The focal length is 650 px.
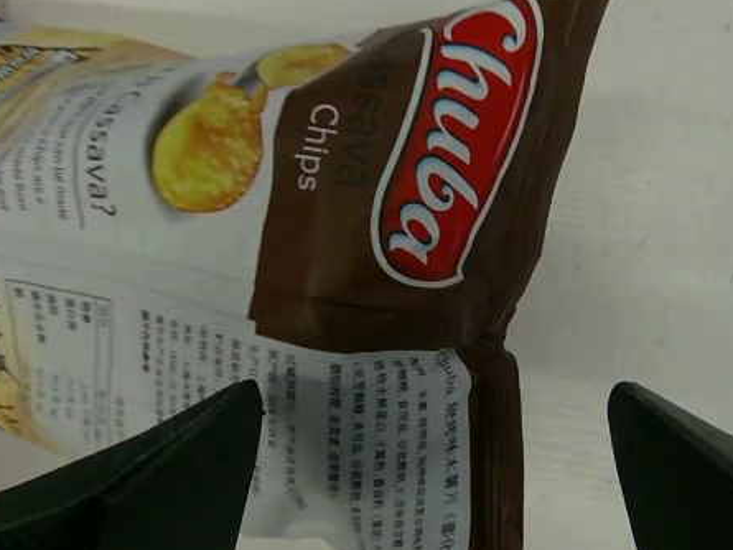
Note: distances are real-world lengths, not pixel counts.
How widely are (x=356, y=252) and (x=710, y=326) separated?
20.0 cm

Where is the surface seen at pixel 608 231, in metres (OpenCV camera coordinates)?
(0.104, -0.019, 0.271)

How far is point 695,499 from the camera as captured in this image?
0.094 meters

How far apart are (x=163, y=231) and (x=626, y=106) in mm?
193

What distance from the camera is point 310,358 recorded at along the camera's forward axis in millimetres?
153

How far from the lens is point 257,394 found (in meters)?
0.150

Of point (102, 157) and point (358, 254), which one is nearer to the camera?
point (358, 254)

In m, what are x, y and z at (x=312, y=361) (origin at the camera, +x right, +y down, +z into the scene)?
(-0.012, 0.020, 0.153)

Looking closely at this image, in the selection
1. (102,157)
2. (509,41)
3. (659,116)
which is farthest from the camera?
(659,116)

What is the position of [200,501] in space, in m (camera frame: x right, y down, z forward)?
(-0.029, 0.040, 0.114)

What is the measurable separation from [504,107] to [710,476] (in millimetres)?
85

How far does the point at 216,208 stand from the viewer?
0.163 meters

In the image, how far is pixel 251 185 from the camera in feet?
0.521

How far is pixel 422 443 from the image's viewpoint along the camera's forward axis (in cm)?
15.1

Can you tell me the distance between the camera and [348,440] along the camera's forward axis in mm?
154

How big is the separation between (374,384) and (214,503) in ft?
0.147

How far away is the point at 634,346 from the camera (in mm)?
276

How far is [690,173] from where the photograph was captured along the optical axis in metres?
0.263

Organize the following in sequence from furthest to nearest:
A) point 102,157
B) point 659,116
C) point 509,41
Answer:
point 659,116 > point 102,157 > point 509,41

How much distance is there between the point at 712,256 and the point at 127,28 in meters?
0.264

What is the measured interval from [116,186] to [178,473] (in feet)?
0.313

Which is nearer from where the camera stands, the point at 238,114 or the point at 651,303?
the point at 238,114

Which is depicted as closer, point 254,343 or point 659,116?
point 254,343
